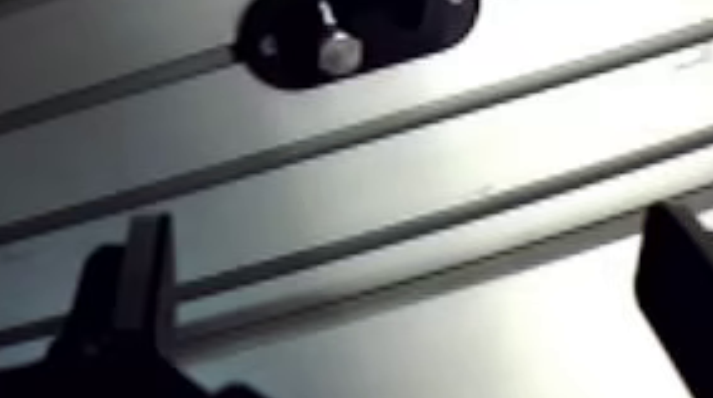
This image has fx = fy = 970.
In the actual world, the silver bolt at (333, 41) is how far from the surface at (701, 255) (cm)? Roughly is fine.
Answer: It comes to 23 cm.
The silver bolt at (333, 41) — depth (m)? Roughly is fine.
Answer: 0.36 m from the camera.
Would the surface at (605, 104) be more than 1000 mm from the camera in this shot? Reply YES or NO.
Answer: NO.
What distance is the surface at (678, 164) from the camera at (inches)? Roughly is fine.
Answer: 18 in.
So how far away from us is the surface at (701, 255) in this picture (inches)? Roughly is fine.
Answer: It's about 6 in away.
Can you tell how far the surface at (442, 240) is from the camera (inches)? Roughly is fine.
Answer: The camera is 18 in from the surface at (442, 240).
